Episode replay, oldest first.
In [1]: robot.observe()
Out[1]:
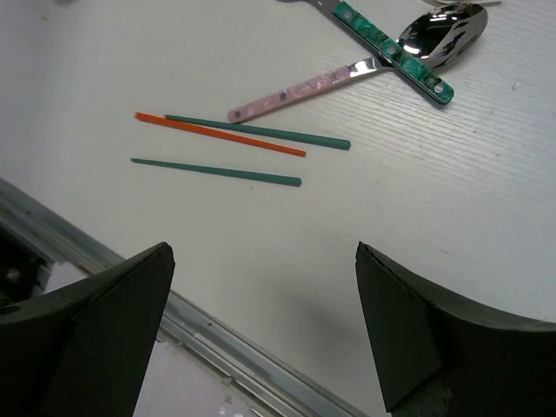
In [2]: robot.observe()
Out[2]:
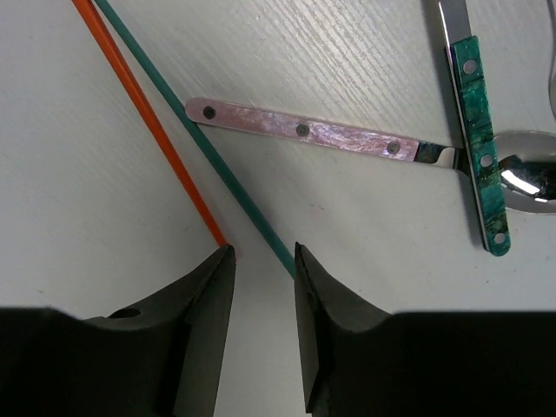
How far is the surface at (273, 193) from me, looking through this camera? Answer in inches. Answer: approximately 7.4 inches
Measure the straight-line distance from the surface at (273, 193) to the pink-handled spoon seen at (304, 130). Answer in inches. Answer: approximately 1.5 inches
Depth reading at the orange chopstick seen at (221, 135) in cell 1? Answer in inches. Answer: approximately 12.6 inches
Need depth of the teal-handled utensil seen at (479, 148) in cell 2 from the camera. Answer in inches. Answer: approximately 6.6 inches
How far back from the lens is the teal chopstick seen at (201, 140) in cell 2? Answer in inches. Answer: approximately 6.9 inches
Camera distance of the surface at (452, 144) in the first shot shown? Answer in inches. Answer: approximately 10.1 inches
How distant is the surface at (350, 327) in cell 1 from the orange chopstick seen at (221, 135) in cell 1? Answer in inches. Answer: approximately 8.2 inches
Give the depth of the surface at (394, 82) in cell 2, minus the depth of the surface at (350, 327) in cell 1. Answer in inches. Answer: -4.8 inches
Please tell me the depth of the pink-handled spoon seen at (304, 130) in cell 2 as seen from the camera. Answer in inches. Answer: approximately 6.8 inches
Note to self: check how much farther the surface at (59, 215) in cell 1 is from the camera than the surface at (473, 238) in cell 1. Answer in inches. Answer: approximately 6.2 inches
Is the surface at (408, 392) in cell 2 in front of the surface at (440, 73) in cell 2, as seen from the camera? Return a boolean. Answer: true
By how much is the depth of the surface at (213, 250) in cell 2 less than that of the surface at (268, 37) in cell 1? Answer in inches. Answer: 4.0 inches
